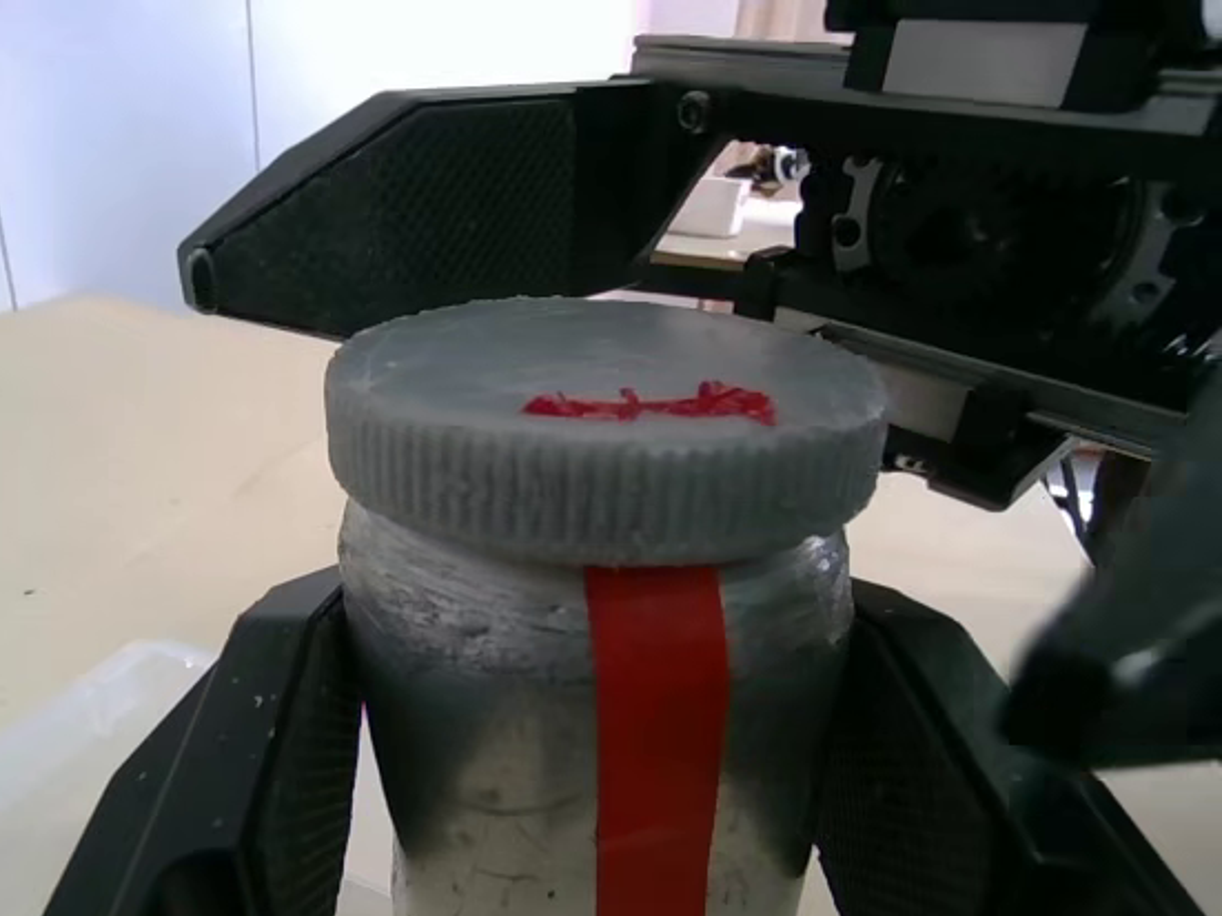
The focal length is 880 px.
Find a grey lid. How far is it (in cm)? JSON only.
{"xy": [604, 433], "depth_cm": 6.1}
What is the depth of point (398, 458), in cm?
6.6
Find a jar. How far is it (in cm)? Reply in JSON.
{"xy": [491, 841], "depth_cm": 7.5}
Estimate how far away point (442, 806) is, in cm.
7.7
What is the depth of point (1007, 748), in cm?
6.3
